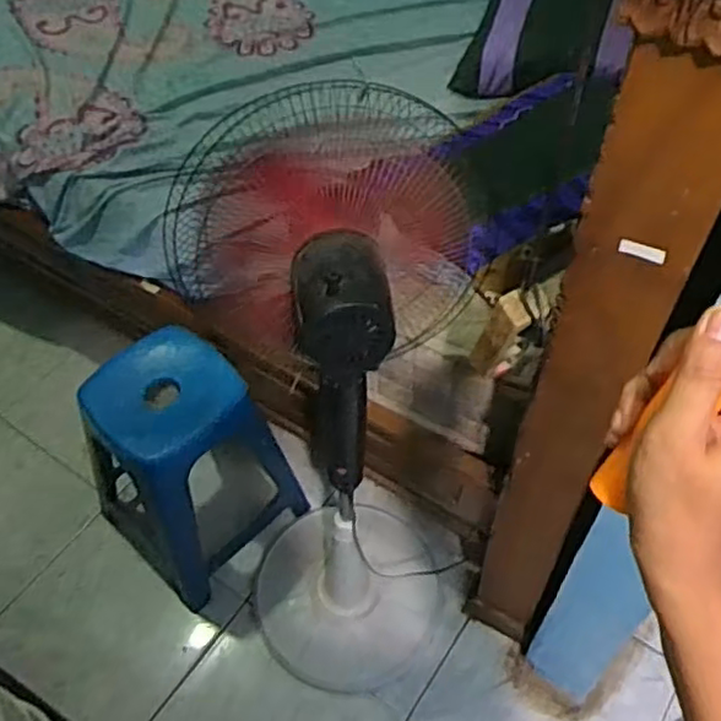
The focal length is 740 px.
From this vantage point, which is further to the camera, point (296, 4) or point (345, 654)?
point (296, 4)

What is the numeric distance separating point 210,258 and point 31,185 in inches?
16.57

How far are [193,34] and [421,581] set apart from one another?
4.407 ft

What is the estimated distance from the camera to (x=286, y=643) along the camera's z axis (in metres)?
1.487

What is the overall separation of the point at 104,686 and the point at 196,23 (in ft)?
4.887

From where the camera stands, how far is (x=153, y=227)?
1440mm

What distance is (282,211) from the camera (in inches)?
55.86

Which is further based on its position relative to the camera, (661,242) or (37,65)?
(37,65)

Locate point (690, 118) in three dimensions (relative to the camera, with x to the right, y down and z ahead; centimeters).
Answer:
(25.8, -18.9, 58.1)

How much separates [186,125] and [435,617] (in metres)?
1.138

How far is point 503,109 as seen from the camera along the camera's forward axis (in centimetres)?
142.8

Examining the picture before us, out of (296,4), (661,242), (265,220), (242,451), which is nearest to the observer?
(661,242)

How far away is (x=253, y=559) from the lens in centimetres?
158.1

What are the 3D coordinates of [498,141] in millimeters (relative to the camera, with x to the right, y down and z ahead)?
(260, -413, 1405)

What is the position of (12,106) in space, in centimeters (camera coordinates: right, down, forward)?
(-73.2, -53.5, 156.7)

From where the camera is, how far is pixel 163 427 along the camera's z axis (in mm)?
1363

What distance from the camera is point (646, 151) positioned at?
2.039 ft

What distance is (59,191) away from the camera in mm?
1471

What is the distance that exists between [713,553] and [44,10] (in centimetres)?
190.4

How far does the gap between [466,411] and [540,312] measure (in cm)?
42.7

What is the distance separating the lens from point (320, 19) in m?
1.862

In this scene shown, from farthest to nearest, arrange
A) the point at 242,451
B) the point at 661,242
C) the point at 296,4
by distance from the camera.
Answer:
the point at 296,4
the point at 242,451
the point at 661,242

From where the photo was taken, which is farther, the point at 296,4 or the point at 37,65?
the point at 296,4
